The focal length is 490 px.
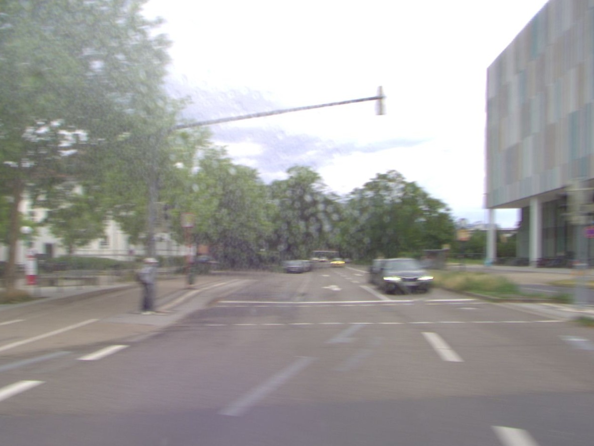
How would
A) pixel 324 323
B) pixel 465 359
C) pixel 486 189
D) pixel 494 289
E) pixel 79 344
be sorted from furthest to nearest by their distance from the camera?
pixel 486 189 > pixel 494 289 > pixel 324 323 > pixel 79 344 > pixel 465 359

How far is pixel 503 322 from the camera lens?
12.0 metres

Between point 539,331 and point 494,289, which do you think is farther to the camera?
point 494,289

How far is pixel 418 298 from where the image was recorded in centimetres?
1922

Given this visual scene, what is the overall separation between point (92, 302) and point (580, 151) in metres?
49.7

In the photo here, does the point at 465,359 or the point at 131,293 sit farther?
the point at 131,293

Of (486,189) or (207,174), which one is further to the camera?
(486,189)

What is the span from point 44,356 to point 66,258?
48587 mm

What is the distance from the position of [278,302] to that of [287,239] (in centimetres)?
4366

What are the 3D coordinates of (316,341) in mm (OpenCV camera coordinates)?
(364, 2156, 9346)

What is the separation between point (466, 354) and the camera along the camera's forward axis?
26.3 feet

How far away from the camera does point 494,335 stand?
9.89 meters

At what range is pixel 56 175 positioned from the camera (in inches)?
740

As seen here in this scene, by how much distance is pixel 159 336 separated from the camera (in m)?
10.3

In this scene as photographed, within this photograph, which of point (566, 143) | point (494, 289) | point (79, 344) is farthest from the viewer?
point (566, 143)

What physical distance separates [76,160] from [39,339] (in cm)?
1083

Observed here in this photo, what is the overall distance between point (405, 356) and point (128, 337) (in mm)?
5889

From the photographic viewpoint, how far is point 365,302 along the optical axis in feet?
59.5

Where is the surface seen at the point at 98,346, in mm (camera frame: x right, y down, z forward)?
(-3749, 2237, 8836)

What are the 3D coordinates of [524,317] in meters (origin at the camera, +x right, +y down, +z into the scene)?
(5.59, 2.28, 12.92)

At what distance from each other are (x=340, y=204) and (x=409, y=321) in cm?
6984

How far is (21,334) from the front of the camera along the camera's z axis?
9848 millimetres

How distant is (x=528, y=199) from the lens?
210 ft
